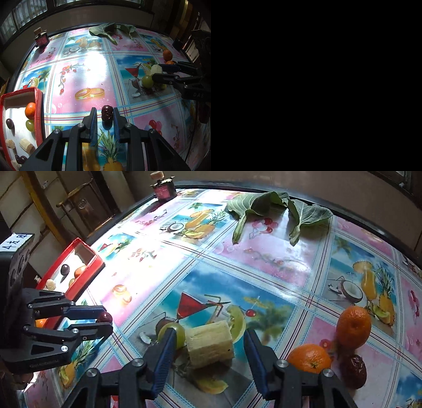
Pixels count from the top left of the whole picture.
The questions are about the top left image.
Depth comparison of the table seen at (92, 68) and the dark red date seen at (107, 114): the farther is the table.
Depth comparison of the spot at pixel (156, 42) and the spot at pixel (113, 117): the farther is the spot at pixel (156, 42).
Depth comparison of the spot at pixel (140, 67) and the spot at pixel (90, 154): the farther is the spot at pixel (140, 67).
Depth comparison of the spot at pixel (74, 133) and the red box seen at (39, 105): the farther is the red box seen at (39, 105).
